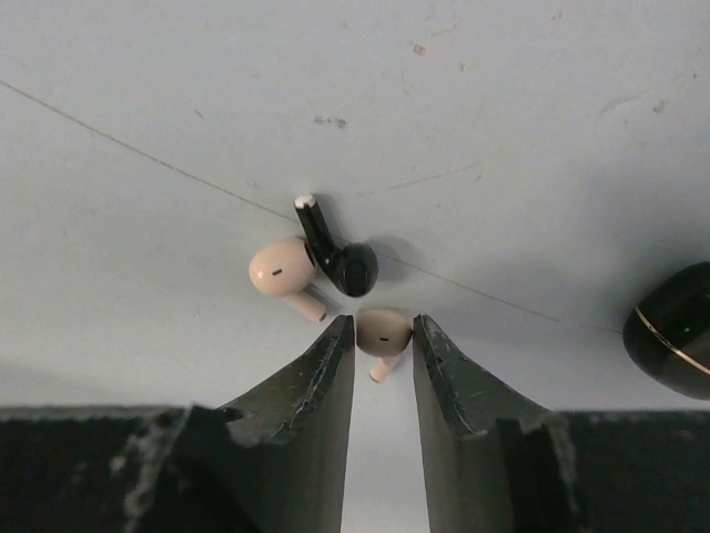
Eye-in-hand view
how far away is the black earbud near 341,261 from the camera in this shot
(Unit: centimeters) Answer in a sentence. The black earbud near 341,261 has a depth from the camera of 12.8 cm.
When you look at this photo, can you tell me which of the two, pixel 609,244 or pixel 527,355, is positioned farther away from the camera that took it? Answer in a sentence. Of the two, pixel 609,244 and pixel 527,355, the farther is pixel 527,355.
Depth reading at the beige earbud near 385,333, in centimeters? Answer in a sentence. The camera is separated from the beige earbud near 385,333 by 14.9 cm.
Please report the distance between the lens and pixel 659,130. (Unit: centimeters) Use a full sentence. The distance from the camera to pixel 659,130 comes out to 12.1 cm.
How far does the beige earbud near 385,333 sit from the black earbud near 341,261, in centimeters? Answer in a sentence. As the crow flies, the black earbud near 341,261 to the beige earbud near 385,333 is 3.3 cm.
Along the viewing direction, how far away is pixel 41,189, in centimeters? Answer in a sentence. Relative to the camera, pixel 41,189 sits at a depth of 12.6 cm.
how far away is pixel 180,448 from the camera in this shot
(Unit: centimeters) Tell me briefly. In camera coordinates, pixel 180,448 has a depth of 3.4 cm.
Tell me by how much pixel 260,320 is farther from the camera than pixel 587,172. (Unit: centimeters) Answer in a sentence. Pixel 260,320 sits deeper in the scene than pixel 587,172, by 2.8 cm.
